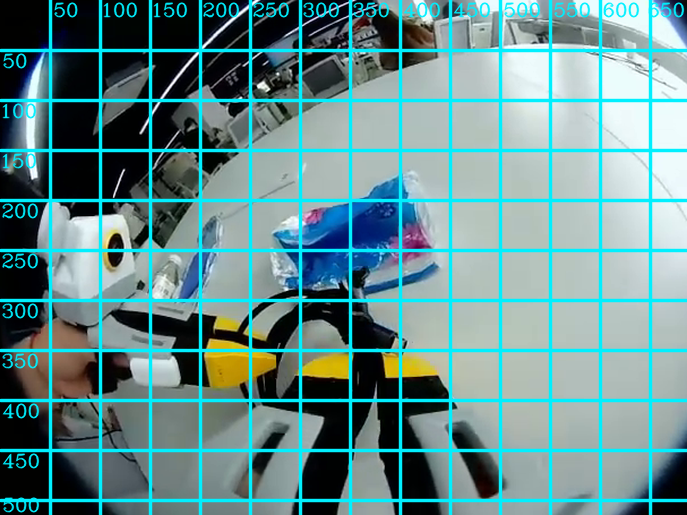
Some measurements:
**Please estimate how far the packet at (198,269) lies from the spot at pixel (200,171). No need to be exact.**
Roughly 296 cm.

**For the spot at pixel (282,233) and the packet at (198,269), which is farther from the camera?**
I think the packet at (198,269).

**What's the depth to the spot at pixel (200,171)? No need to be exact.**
I'd say 257 cm.

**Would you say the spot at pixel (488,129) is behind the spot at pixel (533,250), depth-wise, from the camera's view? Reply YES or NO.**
YES.

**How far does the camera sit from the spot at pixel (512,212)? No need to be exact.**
Maybe 15 cm.

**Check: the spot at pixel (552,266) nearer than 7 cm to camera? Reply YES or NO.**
NO.

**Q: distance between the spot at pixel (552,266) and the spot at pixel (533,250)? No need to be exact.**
It's about 2 cm.

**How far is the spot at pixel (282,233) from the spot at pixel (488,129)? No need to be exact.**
About 26 cm apart.

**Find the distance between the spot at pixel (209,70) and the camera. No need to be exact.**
Roughly 356 cm.

